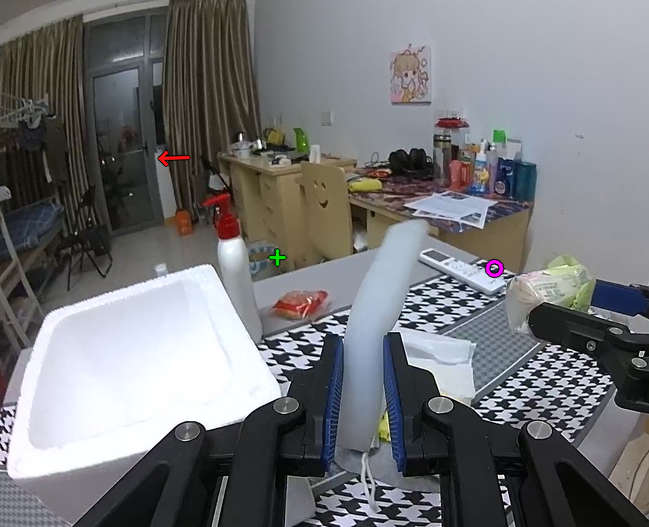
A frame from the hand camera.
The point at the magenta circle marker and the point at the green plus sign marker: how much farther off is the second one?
About 1.30 metres.

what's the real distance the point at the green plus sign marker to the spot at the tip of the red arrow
About 2.46 metres.

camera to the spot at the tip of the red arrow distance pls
About 3.28 metres.

